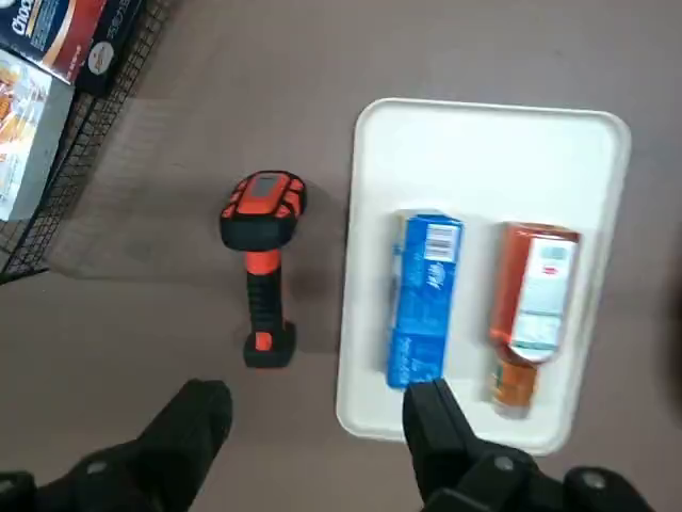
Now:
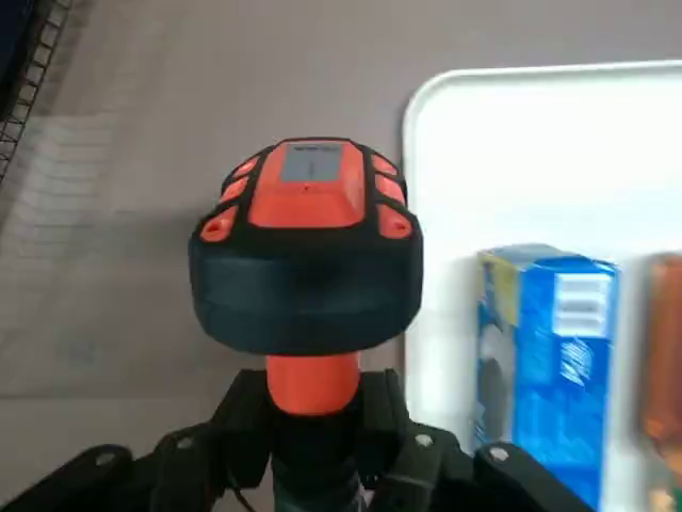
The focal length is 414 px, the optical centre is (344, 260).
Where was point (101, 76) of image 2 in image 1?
[171, 76]
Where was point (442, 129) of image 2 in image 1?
[381, 132]
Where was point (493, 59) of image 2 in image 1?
[416, 91]
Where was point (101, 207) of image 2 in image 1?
[163, 160]
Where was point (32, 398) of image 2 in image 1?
[107, 280]
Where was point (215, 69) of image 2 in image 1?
[244, 80]
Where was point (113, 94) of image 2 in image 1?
[177, 88]
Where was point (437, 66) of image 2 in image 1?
[381, 92]
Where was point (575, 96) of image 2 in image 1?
[464, 120]
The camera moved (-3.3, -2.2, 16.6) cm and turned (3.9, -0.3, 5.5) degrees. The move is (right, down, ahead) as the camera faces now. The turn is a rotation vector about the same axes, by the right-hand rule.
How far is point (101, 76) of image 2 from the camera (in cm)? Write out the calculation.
In image 1: (171, 76)
Lens distortion: small
Corrected for the turn = (171, 76) rotated by (-3.9, 0.3, -5.5) degrees = (163, 126)
Disparity in x = 163 - 101 = 62 px
Pixels from centre = 163 - 344 = -181 px
Depth = (focal length * move right - pixels from centre * move ahead) / disparity = (414 * (-3.3) - (-181) * 16.6) / 62 = (-1366.2 - (-3004.6)) / 62 = 1638.4 / 62 = 26.4 cm
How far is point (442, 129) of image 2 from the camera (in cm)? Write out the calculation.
In image 1: (381, 132)
Lens distortion: small
Corrected for the turn = (381, 132) rotated by (-3.9, 0.3, -5.5) degrees = (372, 159)
Disparity in x = 372 - 442 = -70 px
Pixels from centre = 372 - 344 = 28 px
Depth = (focal length * move right - pixels from centre * move ahead) / disparity = (414 * (-3.3) - 28 * 16.6) / (-70) = (-1366.2 - 464.8) / (-70) = -1831 / (-70) = 26.2 cm
